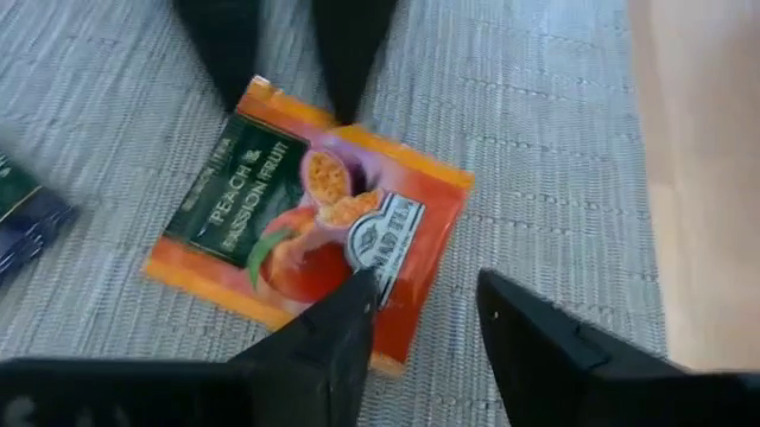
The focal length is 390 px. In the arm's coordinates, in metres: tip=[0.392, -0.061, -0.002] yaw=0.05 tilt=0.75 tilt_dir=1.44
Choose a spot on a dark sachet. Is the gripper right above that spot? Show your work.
Dark sachet: at (24, 220)
Where the gripper would land: (411, 290)
Error right in the image ≈ -0.116 m
Error up in the image ≈ 0.018 m
Image right, in the arm's axes = (cos(yaw), sin(yaw)) = (cos(0.05), sin(0.05)) = (0.999, 0.050)
Image up, in the arm's axes = (-sin(yaw), cos(yaw)) = (-0.050, 0.999)
Move = error right × image right + error up × image up = -0.116 × (0.999, 0.050) + 0.018 × (-0.050, 0.999) = (-0.117, 0.012) m
New position = tip + move = (0.392, -0.061) + (-0.117, 0.012) = (0.275, -0.049) m
Length of the move = √((-0.117)² + 0.012²) = 0.118 m
Lined up (within 0.02 m)? 0.118 ≥ 0.02, so no
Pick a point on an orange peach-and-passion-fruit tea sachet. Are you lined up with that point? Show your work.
Orange peach-and-passion-fruit tea sachet: at (311, 220)
Where the gripper would land: (411, 290)
Error right in the image ≈ -0.032 m
Error up in the image ≈ 0.022 m
Image right, in the arm's axes = (cos(yaw), sin(yaw)) = (cos(0.05), sin(0.05)) = (0.999, 0.050)
Image up, in the arm's axes = (-sin(yaw), cos(yaw)) = (-0.050, 0.999)
Move = error right × image right + error up × image up = -0.032 × (0.999, 0.050) + 0.022 × (-0.050, 0.999) = (-0.033, 0.020) m
New position = tip + move = (0.392, -0.061) + (-0.033, 0.020) = (0.359, -0.041) m
Length of the move = √((-0.033)² + 0.020²) = 0.039 m
Lined up (within 0.02 m)? 0.039 ≥ 0.02, so no
